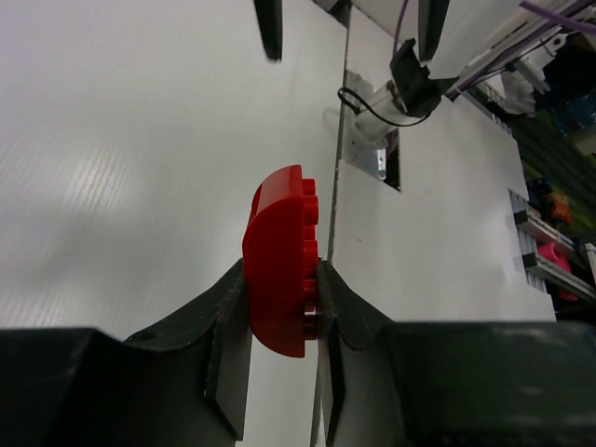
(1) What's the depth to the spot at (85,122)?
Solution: 35.1cm
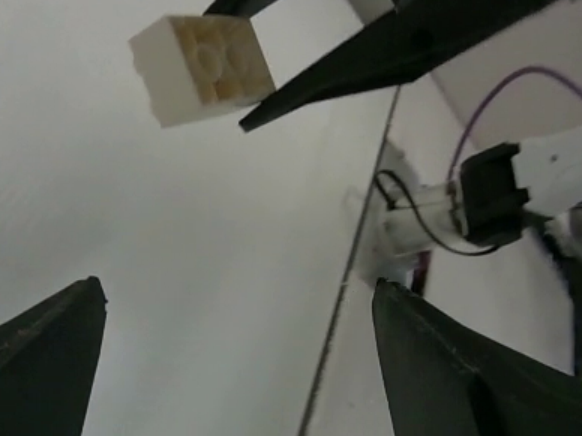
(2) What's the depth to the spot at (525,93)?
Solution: 83.9cm
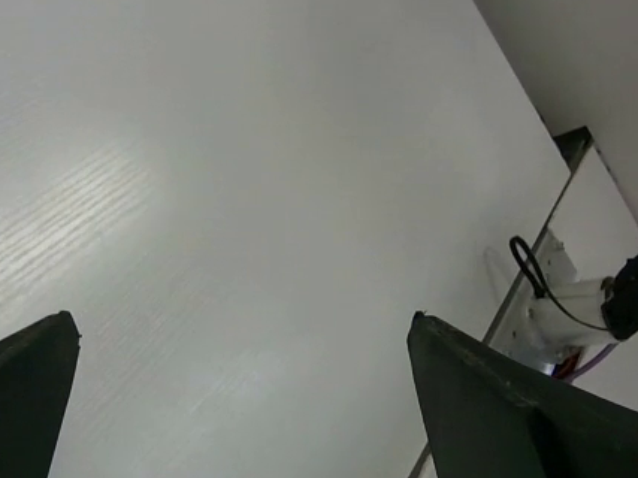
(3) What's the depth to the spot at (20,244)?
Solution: 32.2cm
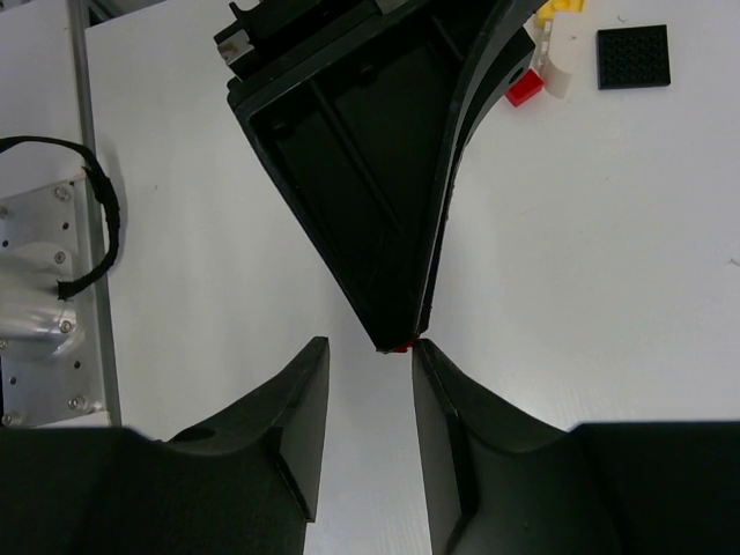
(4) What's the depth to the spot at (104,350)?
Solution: 36.4cm
